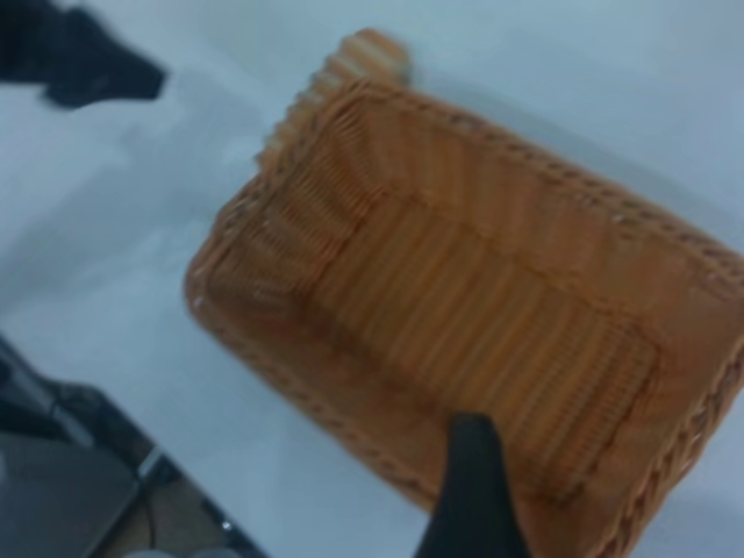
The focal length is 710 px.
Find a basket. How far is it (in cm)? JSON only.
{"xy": [465, 302], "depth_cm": 47.2}
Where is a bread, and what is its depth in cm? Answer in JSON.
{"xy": [349, 65], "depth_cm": 52.3}
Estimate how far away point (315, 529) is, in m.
0.463
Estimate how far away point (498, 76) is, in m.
0.525
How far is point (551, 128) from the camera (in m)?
0.503
